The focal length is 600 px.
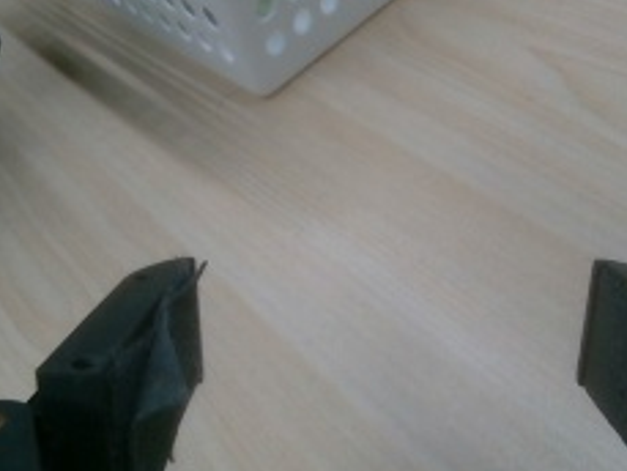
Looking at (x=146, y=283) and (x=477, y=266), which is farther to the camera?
(x=477, y=266)

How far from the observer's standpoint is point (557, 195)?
0.191m

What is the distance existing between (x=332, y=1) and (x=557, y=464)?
7.52 inches

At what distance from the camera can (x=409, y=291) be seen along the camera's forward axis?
0.183 m

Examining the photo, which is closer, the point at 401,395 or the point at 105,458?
the point at 105,458

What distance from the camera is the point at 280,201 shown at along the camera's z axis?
0.715 ft

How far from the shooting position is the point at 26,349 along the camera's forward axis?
0.206 m

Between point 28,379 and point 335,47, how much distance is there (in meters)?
0.179

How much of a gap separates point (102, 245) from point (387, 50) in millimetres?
140

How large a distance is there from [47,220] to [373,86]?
0.465 feet

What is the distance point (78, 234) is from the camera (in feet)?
0.764

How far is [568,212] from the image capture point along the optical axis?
18.6 centimetres

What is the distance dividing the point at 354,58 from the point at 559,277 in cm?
13.2

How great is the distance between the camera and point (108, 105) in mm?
278

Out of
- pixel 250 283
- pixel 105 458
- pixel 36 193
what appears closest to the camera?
pixel 105 458

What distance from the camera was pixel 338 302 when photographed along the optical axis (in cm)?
18.6

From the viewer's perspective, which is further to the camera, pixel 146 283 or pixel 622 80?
pixel 622 80

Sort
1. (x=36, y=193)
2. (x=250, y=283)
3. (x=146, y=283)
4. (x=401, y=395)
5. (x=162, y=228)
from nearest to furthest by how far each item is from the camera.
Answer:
(x=146, y=283), (x=401, y=395), (x=250, y=283), (x=162, y=228), (x=36, y=193)

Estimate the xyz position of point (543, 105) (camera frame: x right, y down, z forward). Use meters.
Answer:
(0.084, -0.047, 0.215)

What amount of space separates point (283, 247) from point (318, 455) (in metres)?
0.073

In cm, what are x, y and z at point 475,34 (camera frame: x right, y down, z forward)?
(6.7, -8.3, 24.7)

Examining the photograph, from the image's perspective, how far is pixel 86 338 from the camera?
7.5 cm

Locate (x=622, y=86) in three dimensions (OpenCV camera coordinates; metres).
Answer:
(0.112, -0.054, 0.212)
